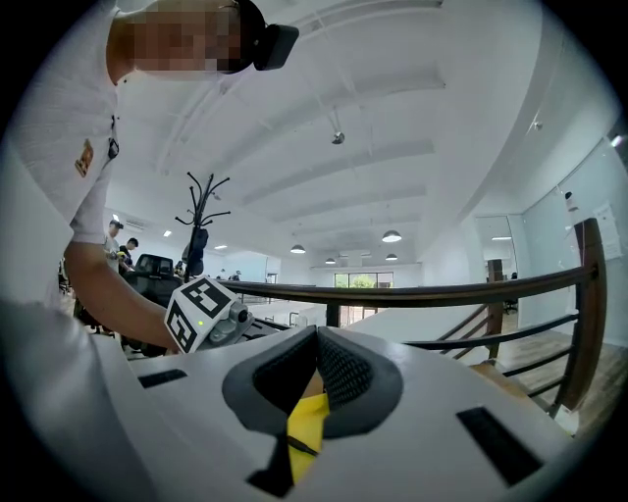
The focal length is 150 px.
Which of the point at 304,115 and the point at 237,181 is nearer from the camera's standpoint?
the point at 304,115

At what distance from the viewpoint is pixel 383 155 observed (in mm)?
2905

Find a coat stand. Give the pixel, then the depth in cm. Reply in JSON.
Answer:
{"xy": [201, 211], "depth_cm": 89.1}

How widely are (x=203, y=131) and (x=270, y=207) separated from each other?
3153 mm

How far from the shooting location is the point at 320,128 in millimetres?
2423

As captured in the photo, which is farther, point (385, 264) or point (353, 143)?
point (385, 264)

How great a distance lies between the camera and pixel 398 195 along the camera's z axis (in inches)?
159.58

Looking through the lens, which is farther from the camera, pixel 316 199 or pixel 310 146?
pixel 316 199

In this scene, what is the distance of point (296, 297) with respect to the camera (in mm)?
783

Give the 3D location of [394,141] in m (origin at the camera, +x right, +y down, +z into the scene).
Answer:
(1.670, -2.342, 2.499)

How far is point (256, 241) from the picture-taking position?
20.348ft

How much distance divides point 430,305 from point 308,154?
11.860 feet

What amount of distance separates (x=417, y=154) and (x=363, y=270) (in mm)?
5274

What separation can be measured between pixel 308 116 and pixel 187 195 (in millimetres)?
4464

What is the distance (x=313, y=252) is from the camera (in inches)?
295.97

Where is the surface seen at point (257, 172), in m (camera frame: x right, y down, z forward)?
(-1.547, -2.130, 3.521)

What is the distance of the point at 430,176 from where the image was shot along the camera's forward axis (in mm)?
3164

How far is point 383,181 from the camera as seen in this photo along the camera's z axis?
12.005 ft
